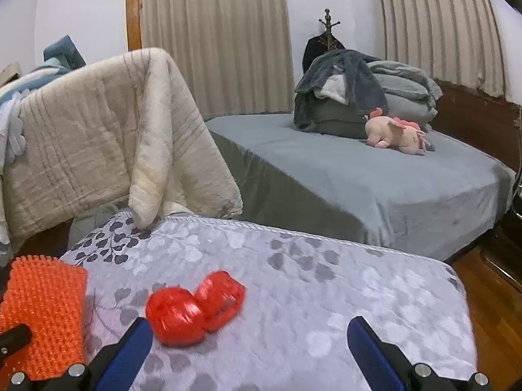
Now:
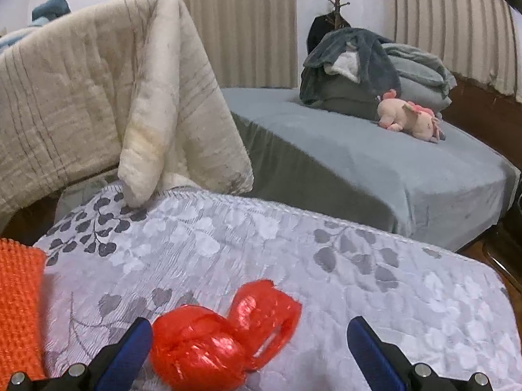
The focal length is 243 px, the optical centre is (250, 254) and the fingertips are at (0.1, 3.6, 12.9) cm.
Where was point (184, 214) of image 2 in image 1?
[178, 233]
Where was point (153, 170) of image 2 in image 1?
[154, 201]
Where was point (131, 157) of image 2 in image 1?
[138, 191]
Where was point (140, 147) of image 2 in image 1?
[144, 184]
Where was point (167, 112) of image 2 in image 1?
[163, 156]
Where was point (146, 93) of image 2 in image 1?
[146, 141]
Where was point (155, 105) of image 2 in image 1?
[153, 152]
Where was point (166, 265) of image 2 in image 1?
[163, 268]
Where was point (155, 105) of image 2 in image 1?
[153, 151]
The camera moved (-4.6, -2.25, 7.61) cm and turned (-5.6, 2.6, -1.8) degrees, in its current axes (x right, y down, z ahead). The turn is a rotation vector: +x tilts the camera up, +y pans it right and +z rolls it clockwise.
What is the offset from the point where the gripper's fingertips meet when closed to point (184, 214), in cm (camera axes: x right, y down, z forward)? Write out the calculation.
Same point in image 1: (178, 233)
Lens distortion: too large to triangulate
Depth ~ 24.7 cm
Right of the camera ~ -7.0 cm
Down from the camera ~ -4.2 cm
Offset = (right, down, depth) - fingertips = (-7.0, -4.2, 24.7) - (0.1, 3.6, 12.9) = (-7.1, -7.8, 11.8) cm
Is that point where the fingertips would close? no
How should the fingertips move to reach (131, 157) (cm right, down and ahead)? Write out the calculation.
Same point in image 1: (138, 191)
Lens distortion: too large to triangulate
Depth ~ 21.6 cm
Right of the camera ~ -12.3 cm
Down from the camera ~ -10.1 cm
Offset = (right, down, depth) - fingertips = (-12.3, -10.1, 21.6) - (0.1, 3.6, 12.9) = (-12.4, -13.7, 8.7) cm
Is that point where the fingertips would close? no
